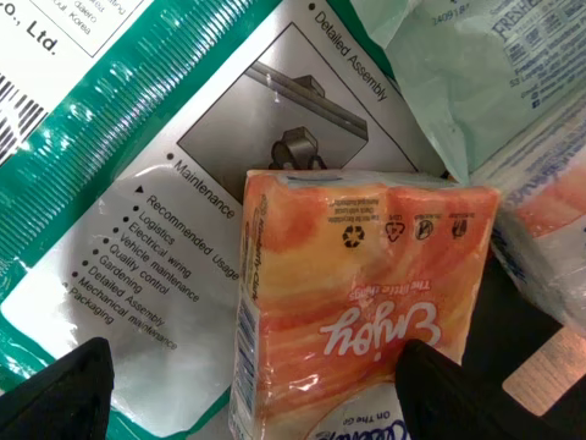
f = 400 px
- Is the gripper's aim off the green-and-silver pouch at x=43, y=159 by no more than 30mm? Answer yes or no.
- no
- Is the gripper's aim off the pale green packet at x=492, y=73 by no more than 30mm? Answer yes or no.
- no
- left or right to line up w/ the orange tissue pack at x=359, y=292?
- The orange tissue pack at x=359, y=292? right.
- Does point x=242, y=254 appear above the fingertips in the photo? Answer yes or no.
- Yes.
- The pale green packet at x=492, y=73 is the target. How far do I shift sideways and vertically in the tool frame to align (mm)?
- You'd move 52mm right and 63mm up.
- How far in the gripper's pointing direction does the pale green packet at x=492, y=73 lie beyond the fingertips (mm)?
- I'd say 18mm.
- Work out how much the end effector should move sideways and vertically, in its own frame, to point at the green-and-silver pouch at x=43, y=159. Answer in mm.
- Move the gripper 47mm left and 45mm up.
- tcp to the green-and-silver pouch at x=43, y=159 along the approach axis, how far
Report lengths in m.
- Around 0.017m forward.
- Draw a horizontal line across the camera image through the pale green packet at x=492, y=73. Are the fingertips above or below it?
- In the camera image, the fingertips are below the pale green packet at x=492, y=73.
